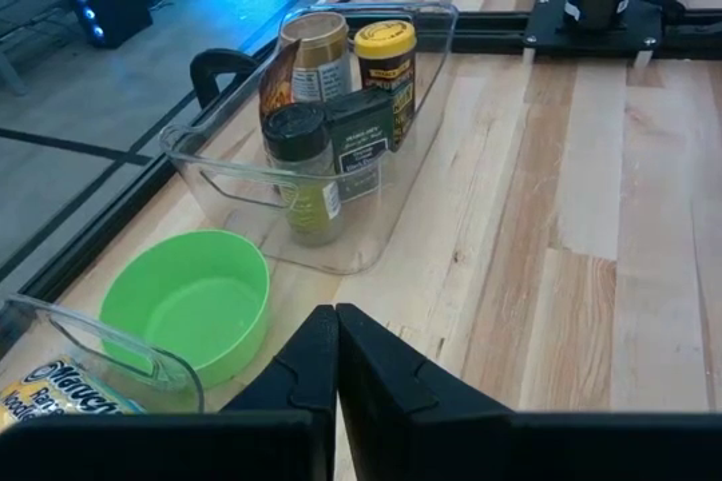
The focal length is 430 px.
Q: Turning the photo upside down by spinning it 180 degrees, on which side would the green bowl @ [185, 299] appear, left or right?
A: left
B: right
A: B
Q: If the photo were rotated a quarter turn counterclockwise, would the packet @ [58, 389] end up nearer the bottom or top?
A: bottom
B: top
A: A
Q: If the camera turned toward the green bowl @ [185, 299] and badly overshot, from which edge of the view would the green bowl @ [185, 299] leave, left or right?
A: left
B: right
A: B
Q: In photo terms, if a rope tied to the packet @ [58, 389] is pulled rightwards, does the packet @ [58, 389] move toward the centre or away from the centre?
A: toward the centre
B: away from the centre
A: A
